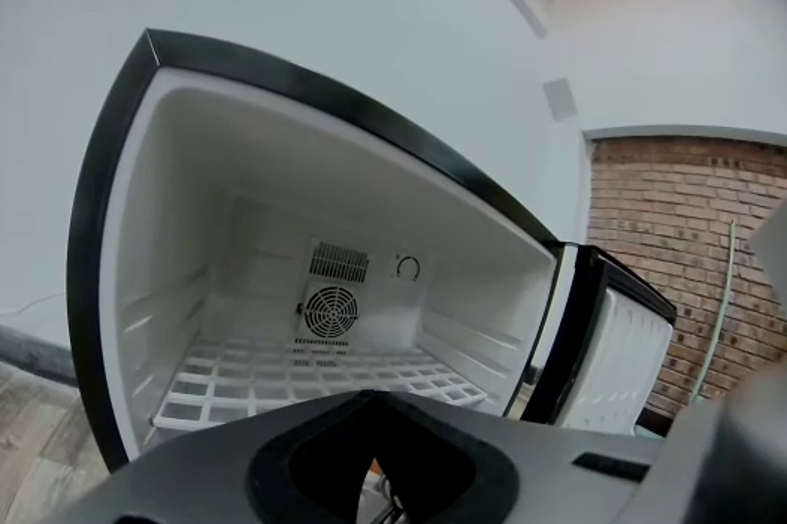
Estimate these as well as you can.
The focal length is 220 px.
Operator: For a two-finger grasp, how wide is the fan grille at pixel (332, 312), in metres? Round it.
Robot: 0.08 metres
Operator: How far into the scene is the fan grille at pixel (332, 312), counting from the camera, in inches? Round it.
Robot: 13 inches
